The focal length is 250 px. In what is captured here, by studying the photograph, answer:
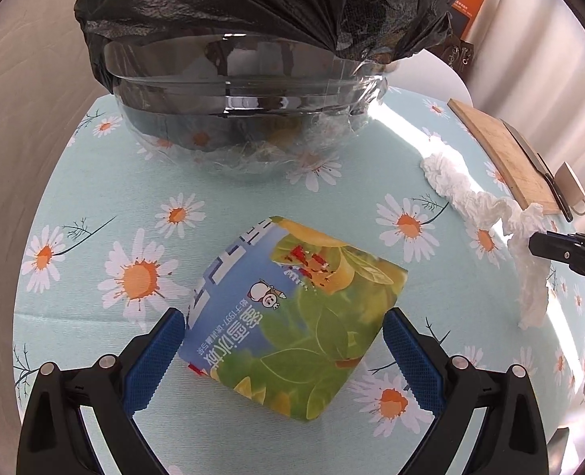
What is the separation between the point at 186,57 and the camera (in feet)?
0.259

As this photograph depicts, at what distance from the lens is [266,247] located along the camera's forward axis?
0.388ft

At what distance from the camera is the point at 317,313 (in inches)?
4.06

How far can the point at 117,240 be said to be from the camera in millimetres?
143

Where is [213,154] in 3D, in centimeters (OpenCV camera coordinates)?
(-5.4, -5.8, 15.9)

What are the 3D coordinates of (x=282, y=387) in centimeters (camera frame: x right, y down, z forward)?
(-0.4, 6.3, 9.0)

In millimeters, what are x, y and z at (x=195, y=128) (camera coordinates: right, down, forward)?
(-59, -68, 133)

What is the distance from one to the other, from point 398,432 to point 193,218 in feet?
0.654

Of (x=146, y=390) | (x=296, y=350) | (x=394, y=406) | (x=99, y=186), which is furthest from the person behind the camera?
(x=99, y=186)

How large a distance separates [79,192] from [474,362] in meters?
0.361

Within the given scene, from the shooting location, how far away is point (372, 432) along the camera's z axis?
108 mm

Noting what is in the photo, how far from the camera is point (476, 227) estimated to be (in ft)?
0.663

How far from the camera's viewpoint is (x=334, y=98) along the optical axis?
0.118m

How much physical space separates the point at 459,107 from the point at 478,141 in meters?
0.077

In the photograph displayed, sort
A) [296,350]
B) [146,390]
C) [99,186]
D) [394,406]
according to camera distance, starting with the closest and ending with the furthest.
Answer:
[146,390]
[296,350]
[394,406]
[99,186]

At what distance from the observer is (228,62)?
8.5cm

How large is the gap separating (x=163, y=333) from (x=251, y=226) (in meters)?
0.094

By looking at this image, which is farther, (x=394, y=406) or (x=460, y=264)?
(x=460, y=264)

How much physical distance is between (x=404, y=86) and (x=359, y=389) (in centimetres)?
50.1

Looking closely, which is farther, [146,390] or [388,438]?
[388,438]

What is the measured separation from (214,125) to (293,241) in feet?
0.271

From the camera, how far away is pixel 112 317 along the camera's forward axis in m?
0.118
